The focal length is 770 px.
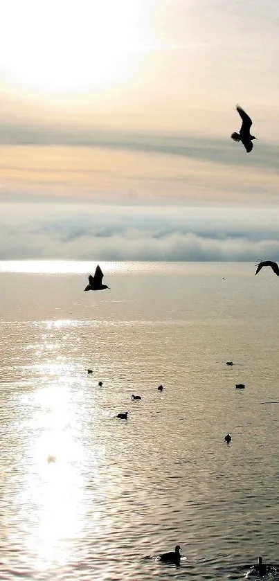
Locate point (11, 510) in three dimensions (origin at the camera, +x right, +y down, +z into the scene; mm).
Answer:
(-8783, 15051, 52531)

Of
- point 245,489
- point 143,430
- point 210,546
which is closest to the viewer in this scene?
point 210,546

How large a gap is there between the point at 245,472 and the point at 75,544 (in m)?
16.9

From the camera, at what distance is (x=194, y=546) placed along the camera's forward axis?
152 feet

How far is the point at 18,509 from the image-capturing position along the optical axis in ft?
173

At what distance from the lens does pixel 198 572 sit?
42.8m

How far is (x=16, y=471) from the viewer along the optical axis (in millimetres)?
59438

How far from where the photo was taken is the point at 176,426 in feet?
244

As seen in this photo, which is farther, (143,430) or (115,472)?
(143,430)

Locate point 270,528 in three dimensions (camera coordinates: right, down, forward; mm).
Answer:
(8333, 15122, 48781)

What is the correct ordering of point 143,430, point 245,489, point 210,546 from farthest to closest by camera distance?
point 143,430
point 245,489
point 210,546

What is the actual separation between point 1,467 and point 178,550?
67.8 feet

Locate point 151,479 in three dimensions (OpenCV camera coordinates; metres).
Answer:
(0.93, 14.16, 57.38)

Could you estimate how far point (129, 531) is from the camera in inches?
1909

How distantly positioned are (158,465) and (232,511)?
10299 mm

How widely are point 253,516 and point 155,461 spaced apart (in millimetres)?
12726

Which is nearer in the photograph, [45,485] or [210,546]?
[210,546]

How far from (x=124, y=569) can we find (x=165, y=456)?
66.5ft

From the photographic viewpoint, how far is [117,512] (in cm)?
5159

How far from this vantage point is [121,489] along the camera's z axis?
182ft

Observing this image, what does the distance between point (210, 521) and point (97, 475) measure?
12230 millimetres

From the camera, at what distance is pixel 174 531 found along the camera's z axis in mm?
48469
